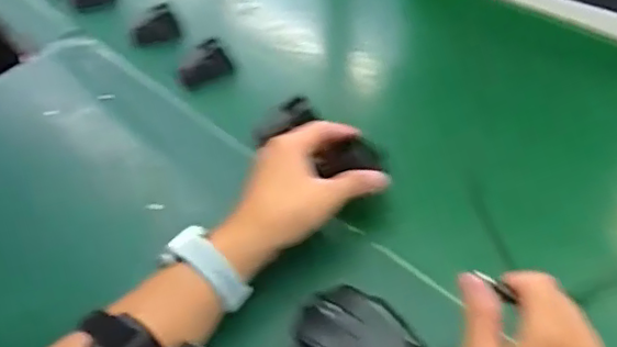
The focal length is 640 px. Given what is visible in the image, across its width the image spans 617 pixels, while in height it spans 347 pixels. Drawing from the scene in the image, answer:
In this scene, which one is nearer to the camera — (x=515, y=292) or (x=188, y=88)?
(x=515, y=292)

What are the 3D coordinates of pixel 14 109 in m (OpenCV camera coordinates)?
(-0.344, -0.075, 0.754)

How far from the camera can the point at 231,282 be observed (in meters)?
0.482

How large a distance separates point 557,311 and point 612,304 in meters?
0.141

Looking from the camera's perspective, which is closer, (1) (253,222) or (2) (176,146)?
(1) (253,222)

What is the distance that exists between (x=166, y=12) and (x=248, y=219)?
41.4 centimetres

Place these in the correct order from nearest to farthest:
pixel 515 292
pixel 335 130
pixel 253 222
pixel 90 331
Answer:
pixel 515 292
pixel 90 331
pixel 253 222
pixel 335 130

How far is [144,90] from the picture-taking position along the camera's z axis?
748 millimetres

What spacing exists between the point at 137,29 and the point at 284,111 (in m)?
0.288

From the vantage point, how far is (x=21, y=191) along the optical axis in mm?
708

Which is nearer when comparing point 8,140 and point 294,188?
point 294,188

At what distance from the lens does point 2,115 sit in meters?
0.751

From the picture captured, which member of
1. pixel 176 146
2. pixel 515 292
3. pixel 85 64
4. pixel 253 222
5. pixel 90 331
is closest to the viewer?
pixel 515 292

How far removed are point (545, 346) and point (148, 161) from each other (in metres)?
0.465

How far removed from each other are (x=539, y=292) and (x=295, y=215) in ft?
0.650

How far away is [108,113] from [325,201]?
338 millimetres

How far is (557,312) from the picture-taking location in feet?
1.235

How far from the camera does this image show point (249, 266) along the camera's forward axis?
500mm

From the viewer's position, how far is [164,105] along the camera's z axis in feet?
2.411

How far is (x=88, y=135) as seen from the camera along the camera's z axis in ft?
2.387

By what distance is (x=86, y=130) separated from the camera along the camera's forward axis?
730 millimetres

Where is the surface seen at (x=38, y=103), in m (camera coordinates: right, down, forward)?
(-0.315, -0.081, 0.750)

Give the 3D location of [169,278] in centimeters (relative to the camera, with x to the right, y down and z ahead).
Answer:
(-10.2, 7.7, 47.1)
